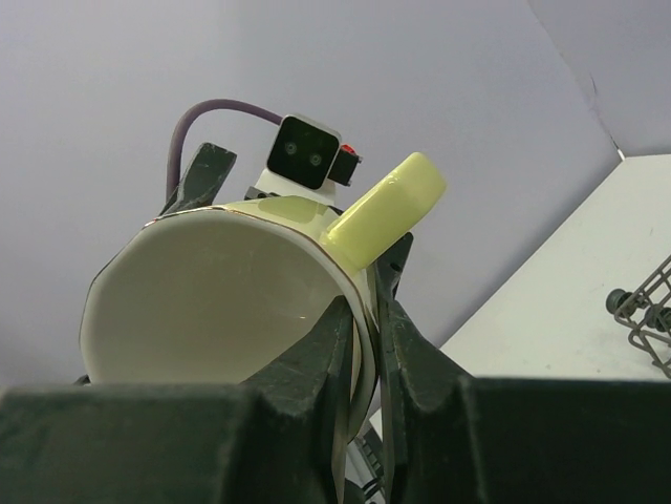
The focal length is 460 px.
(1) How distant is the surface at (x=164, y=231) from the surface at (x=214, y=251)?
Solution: About 1.7 centimeters.
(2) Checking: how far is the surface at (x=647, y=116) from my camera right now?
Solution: About 73.9 centimeters.
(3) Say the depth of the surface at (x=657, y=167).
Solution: About 74.4 centimeters.
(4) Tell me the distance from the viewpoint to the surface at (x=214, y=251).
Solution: About 13.6 centimeters.
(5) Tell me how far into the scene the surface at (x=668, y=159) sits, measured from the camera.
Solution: About 73.8 centimeters.
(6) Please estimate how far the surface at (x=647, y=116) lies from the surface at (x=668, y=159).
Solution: About 8.4 centimeters.
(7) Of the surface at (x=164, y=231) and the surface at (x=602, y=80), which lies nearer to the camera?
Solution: The surface at (x=164, y=231).
